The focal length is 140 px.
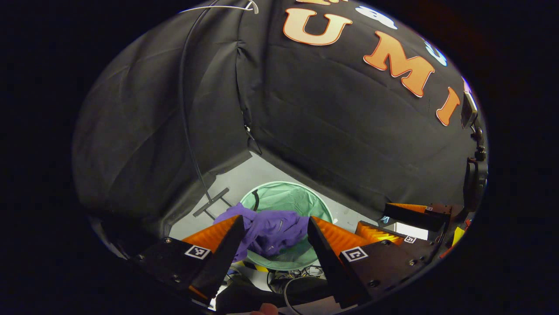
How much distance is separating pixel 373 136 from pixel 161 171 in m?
1.117

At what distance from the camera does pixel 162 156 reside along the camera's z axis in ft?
1.625

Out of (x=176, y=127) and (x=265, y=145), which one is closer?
(x=176, y=127)

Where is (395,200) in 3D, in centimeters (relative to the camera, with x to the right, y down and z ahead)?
(92.9, 37.5, 78.1)

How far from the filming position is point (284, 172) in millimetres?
991

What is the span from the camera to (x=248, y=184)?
35.17 inches

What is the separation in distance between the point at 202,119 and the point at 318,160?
0.759 metres

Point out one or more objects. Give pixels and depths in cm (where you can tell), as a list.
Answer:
- purple garment (273, 229)
- thin black pole (186, 122): 32.8 cm
- bare white hanger (219, 6)
- round green mesh hamper (291, 197)
- base bar (212, 202): 77.5 cm

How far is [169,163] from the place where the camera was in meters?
0.551

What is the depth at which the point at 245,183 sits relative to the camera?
0.893 metres

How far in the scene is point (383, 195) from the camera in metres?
0.818

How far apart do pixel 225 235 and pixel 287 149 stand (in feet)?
2.865

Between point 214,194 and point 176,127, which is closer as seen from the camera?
point 176,127

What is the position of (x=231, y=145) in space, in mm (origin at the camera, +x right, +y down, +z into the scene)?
(-321, -105, 898)

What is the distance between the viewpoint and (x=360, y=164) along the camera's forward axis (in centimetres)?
76.5

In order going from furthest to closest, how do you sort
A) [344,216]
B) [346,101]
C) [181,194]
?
[344,216]
[181,194]
[346,101]

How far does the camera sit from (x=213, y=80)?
0.559m

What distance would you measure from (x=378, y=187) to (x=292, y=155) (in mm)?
696
